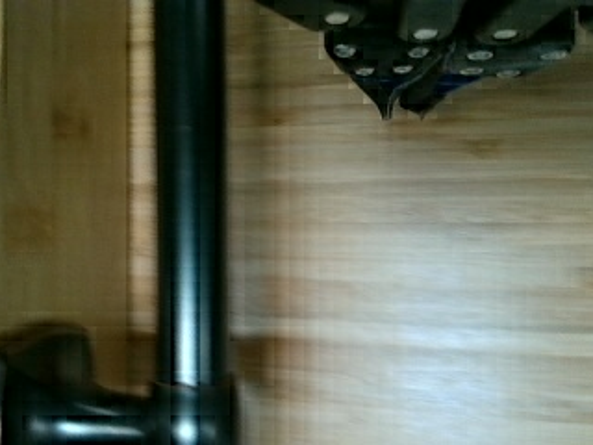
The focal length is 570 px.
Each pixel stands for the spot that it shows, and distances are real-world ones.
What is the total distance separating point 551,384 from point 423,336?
45 millimetres

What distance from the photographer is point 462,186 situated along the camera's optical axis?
0.21m

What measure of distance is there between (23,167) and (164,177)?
0.144ft

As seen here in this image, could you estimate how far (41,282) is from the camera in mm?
177

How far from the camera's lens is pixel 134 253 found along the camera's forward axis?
0.23 meters

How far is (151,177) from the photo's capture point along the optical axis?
0.23m

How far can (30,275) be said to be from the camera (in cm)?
17.2

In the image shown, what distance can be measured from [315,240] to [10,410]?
4.53 inches

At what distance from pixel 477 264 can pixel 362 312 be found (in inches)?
1.76

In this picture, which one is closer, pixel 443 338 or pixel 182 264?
pixel 182 264

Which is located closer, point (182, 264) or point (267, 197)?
point (182, 264)

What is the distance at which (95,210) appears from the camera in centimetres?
20.7

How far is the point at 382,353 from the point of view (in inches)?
8.29

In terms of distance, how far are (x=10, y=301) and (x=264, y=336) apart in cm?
9.3

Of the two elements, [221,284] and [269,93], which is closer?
[221,284]

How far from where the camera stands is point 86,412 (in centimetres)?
15.8

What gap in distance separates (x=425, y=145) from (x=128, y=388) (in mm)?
148

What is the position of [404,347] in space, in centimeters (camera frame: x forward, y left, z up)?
(20.9, -3.9, -4.5)

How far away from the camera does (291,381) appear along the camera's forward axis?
21.8cm

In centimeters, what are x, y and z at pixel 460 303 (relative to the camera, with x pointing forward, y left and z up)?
(20.5, -5.9, -2.9)

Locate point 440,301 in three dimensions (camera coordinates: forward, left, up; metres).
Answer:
(0.207, -0.052, -0.028)
